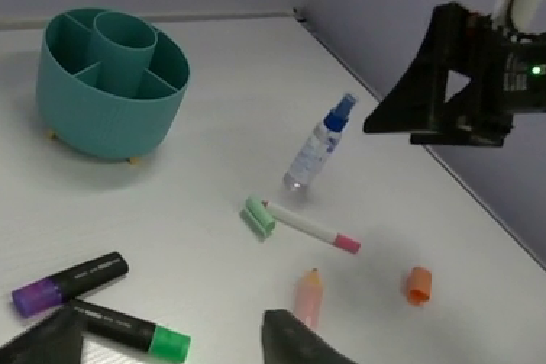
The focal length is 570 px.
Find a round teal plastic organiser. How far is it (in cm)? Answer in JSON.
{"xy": [112, 76], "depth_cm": 54.1}
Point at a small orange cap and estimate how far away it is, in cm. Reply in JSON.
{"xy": [422, 279], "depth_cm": 62.5}
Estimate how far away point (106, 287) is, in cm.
49.6
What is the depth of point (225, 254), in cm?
56.7
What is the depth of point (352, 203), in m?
0.69
